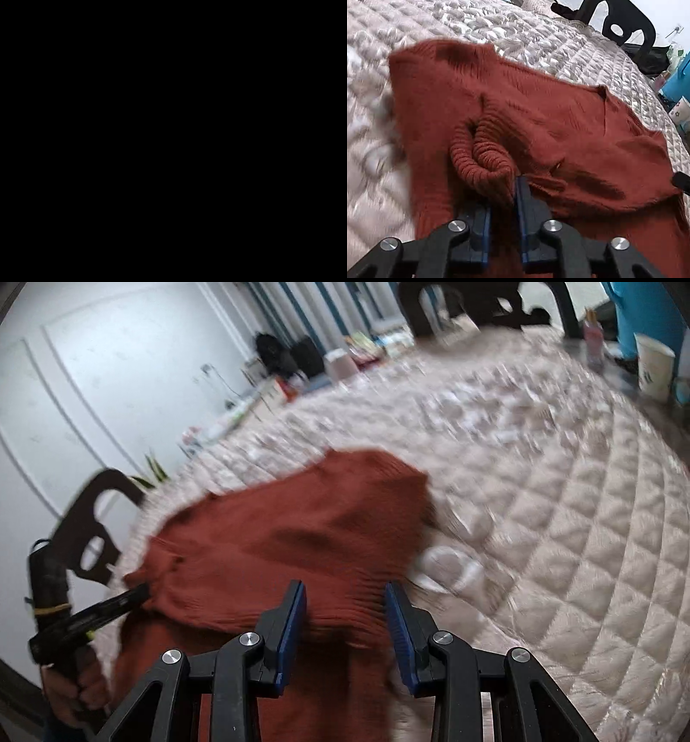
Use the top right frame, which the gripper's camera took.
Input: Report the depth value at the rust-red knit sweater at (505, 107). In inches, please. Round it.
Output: Looking through the camera, the rust-red knit sweater at (505, 107) is about 5 in away.
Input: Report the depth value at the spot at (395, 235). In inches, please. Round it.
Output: Looking through the camera, the spot at (395, 235) is about 4 in away.
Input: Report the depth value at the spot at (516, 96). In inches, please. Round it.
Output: Looking through the camera, the spot at (516, 96) is about 8 in away.
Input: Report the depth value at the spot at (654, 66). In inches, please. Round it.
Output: Looking through the camera, the spot at (654, 66) is about 43 in away.
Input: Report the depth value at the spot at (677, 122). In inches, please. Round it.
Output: Looking through the camera, the spot at (677, 122) is about 22 in away.
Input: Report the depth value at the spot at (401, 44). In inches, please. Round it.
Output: Looking through the camera, the spot at (401, 44) is about 7 in away.
